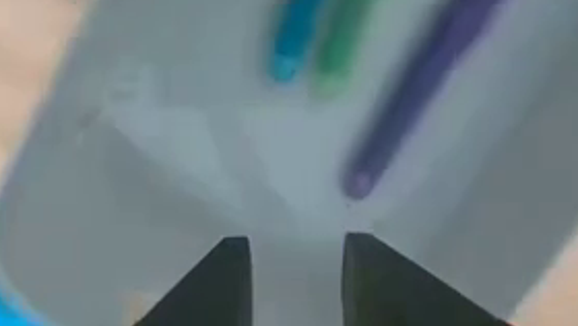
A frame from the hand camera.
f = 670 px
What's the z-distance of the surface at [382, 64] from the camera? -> 22.5 cm
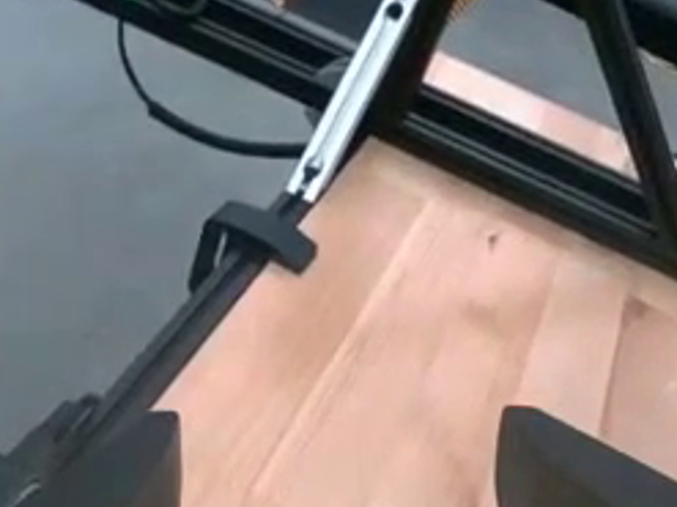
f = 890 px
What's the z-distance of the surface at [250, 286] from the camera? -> 47.4 cm
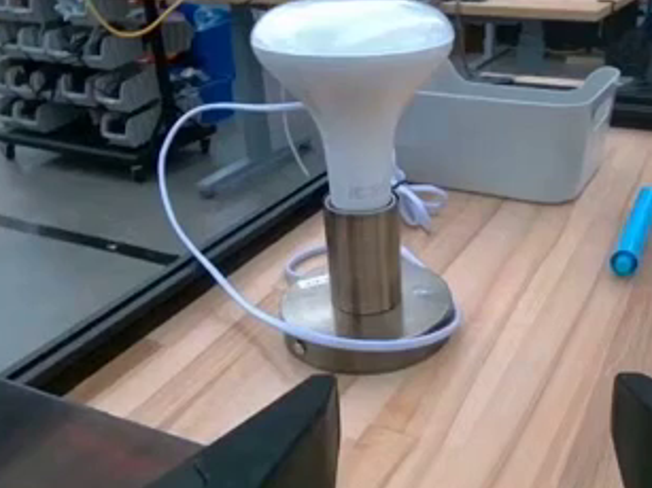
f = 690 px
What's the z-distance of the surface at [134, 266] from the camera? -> 247.7 cm
